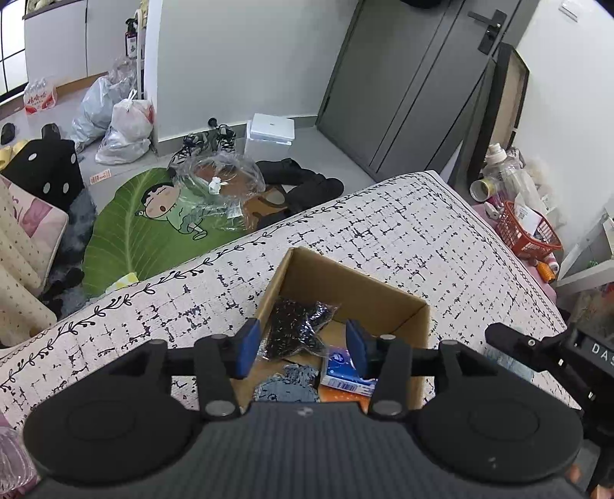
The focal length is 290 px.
the tissue pack located at column 344, row 370 z distance from camera - 25.9 centimetres
sensor-to-white bedspread located at column 403, row 230 distance - 46.1 centimetres
sensor-to-cardboard box located at column 388, row 303 distance - 28.8 centimetres
camera distance difference point column 398, row 162 vs point column 94, row 329 - 100.9 centimetres
